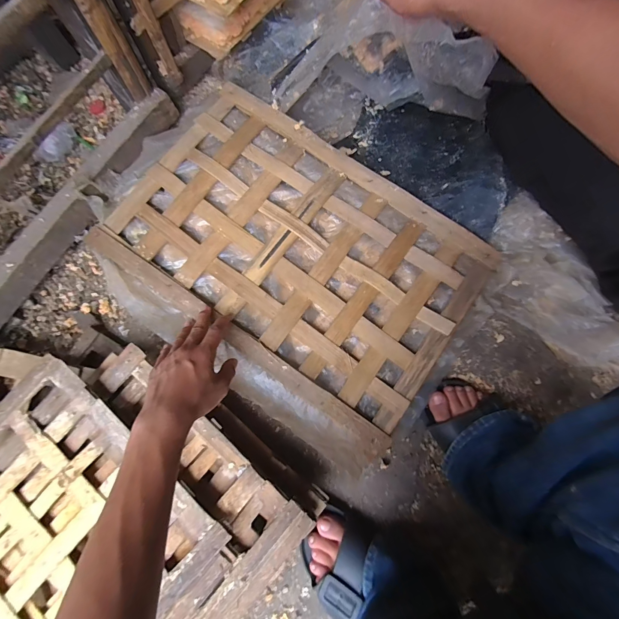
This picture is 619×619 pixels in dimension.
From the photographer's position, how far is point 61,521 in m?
0.422

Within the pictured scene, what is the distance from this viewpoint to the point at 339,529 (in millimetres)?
461

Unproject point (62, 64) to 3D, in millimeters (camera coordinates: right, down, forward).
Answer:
(-498, -494, 651)

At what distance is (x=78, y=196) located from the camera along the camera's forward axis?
1.670 ft

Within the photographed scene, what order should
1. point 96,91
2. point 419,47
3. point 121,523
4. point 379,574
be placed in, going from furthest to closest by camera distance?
point 96,91 → point 379,574 → point 419,47 → point 121,523

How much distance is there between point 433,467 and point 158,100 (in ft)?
2.491

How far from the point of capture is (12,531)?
0.417 metres

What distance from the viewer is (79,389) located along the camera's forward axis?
17.07 inches

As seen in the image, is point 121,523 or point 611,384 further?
point 611,384

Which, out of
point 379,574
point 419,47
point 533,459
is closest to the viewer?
point 533,459

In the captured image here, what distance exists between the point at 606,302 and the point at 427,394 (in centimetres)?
31.6

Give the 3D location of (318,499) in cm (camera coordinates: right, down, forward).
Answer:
(1.2, 26.8, 45.4)

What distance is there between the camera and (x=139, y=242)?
0.506 metres

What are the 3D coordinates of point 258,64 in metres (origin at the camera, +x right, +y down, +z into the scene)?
(-0.094, -0.449, 0.590)

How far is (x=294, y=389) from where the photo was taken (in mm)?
454

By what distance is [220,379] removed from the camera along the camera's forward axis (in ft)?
1.259

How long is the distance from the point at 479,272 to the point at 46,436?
653 millimetres

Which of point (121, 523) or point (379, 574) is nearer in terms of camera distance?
point (121, 523)

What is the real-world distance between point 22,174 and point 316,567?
857 mm

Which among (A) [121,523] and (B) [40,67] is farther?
(B) [40,67]

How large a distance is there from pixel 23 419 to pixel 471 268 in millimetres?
670

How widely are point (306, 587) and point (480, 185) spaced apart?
2.142 feet

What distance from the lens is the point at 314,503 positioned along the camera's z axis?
450 mm
